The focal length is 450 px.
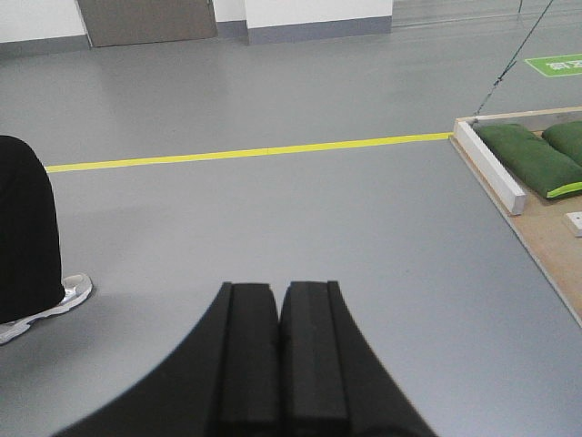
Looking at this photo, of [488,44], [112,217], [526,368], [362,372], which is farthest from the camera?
[488,44]

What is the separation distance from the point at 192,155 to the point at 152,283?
74.2 cm

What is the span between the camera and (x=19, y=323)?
4.037 ft

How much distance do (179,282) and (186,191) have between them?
47.3 centimetres

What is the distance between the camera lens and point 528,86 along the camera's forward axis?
7.222 feet

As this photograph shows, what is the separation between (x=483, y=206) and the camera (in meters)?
1.495

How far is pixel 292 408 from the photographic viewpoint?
8.9 centimetres

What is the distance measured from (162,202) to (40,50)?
7.788 feet

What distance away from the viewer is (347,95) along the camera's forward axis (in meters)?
2.290

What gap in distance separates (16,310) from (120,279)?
0.286 metres

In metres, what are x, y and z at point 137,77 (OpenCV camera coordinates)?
(-0.867, -0.735, 2.747)

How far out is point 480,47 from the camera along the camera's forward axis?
264.7cm

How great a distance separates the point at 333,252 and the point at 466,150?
730 millimetres

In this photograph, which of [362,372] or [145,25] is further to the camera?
[145,25]

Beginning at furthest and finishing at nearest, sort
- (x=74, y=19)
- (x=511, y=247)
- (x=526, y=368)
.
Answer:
(x=74, y=19), (x=511, y=247), (x=526, y=368)

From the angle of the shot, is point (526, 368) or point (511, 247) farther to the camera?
point (511, 247)

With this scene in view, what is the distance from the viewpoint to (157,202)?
167.5cm

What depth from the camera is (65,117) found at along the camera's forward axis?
2.373 m

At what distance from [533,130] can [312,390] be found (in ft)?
6.486

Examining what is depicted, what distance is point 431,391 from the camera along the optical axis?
1005 millimetres

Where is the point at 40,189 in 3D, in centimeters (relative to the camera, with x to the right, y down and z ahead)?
(-58.3, -2.2, 110.2)

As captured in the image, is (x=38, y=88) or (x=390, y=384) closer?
(x=390, y=384)

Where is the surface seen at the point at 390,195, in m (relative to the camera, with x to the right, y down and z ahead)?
(0.386, -0.013, 1.586)
